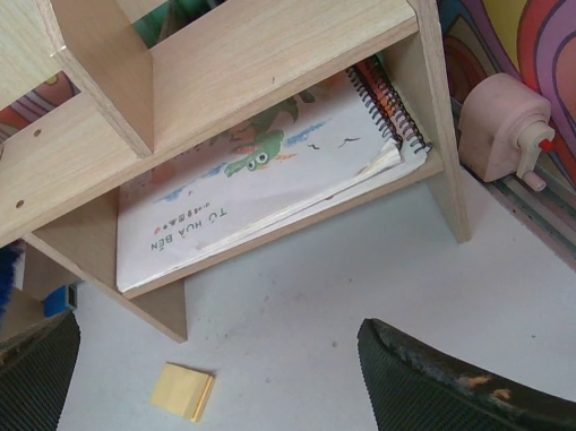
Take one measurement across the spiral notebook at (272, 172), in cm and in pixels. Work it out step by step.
True size ~ 29.7 cm
Edge pixels: (118, 248), (404, 108)
Size in the image = sqrt((404 - 118)**2 + (248 - 108)**2) = 318 px
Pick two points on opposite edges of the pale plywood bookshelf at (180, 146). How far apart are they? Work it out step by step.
True size ~ 32.0 cm
Edge pixels: (180, 32), (180, 339)
Size in the image = 339 - 32 = 307 px
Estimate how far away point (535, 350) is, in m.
0.362
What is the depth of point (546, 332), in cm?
36.4
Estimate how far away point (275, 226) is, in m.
0.386
